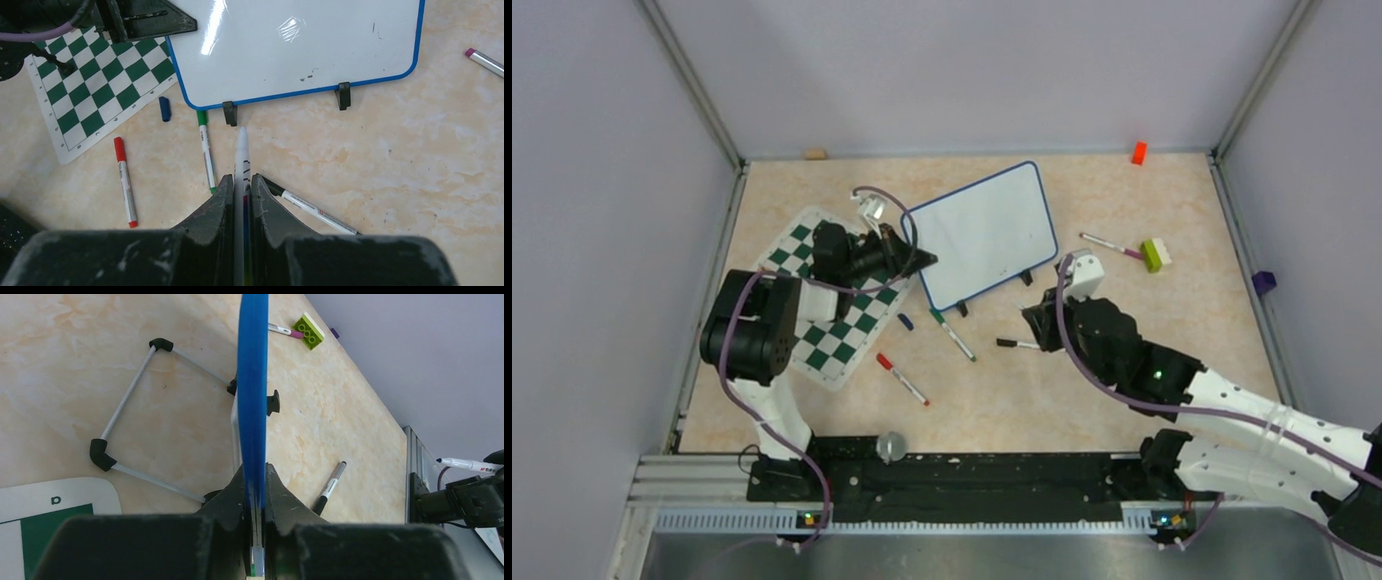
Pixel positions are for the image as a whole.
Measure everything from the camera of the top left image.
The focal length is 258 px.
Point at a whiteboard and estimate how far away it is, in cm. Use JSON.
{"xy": [298, 41], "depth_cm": 30.9}
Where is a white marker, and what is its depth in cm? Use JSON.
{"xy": [242, 157], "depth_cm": 16.2}
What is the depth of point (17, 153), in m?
0.443
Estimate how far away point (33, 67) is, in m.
0.507
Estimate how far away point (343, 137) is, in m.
0.331
